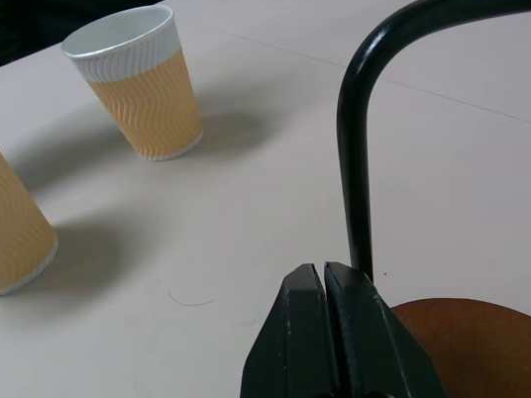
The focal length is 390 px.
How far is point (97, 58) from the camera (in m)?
0.234
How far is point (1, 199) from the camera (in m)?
0.204
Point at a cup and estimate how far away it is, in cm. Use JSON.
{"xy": [127, 52], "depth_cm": 23.5}
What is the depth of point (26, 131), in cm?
36.8
